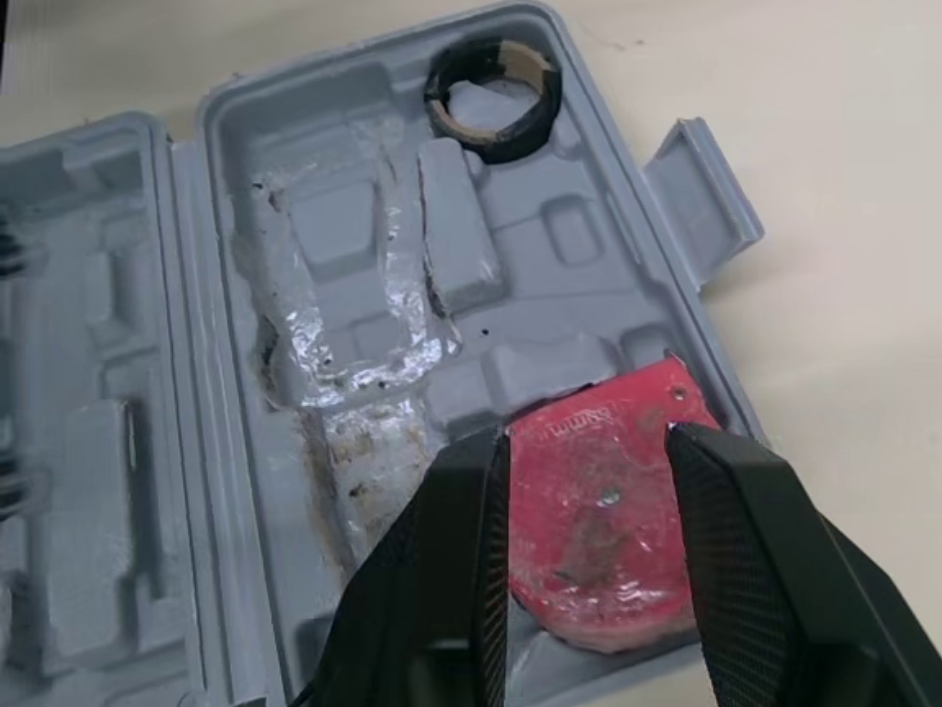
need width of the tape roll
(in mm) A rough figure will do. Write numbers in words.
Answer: Forty-four millimetres.
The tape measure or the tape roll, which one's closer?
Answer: The tape measure.
